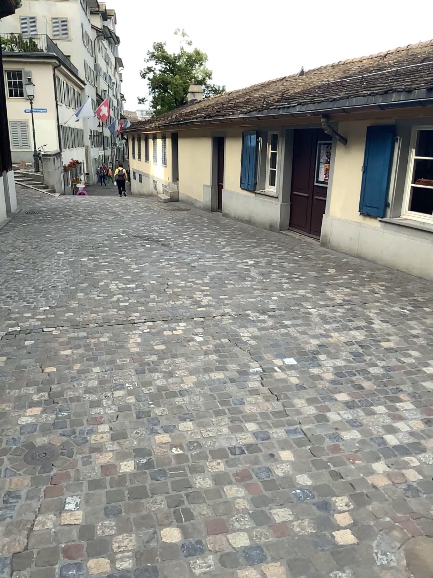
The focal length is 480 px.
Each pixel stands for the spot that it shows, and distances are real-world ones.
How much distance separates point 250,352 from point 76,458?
1.78m

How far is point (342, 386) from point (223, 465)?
1277mm

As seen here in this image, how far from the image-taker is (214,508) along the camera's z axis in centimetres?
228

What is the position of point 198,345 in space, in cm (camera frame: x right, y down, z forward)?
(-15, 53, 407)

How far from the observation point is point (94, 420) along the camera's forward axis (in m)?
2.96

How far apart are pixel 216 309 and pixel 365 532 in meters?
2.96

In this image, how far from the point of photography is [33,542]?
80.6 inches

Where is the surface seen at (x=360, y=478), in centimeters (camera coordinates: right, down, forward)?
(77, 103, 253)

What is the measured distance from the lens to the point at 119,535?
209cm

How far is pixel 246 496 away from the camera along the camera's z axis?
2.36m

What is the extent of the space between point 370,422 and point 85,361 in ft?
6.98

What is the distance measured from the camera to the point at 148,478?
246 cm

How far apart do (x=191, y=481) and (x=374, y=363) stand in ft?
6.53

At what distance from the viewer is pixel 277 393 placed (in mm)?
3371

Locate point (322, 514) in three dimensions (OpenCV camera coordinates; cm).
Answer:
(51, 110, 227)

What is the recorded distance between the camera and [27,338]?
13.6 feet

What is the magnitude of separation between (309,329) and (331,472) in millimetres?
2026

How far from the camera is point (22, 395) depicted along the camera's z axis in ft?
10.6
